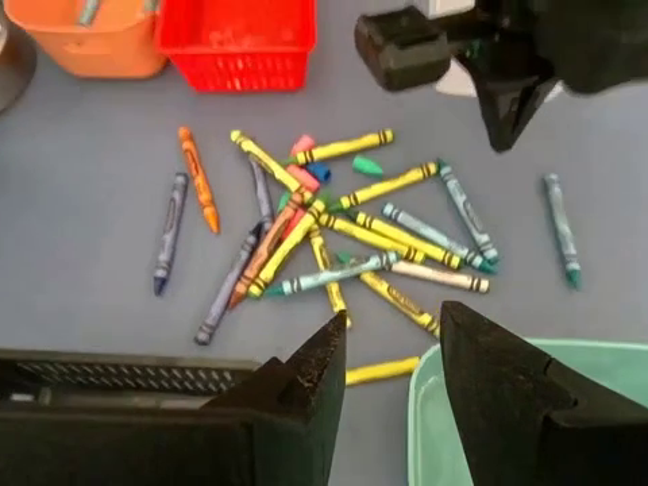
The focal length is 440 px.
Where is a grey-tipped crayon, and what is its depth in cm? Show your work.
Location: (208, 328)
Opposite edges: (200, 343), (263, 222)
Size in pixels = √((263 - 200)² + (343 - 222)²) = 136 px
Real size ≈ 9.1 cm
Distance from the camera = focal length × real size / size in pixels = 440 × 9.1 / 136 = 29.4 cm
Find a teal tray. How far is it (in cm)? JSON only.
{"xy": [640, 370], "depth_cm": 24.2}
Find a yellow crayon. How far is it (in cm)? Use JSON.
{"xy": [343, 147], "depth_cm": 32.8}
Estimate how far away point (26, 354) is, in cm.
22.2
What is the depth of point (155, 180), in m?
0.32
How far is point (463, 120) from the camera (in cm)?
35.3
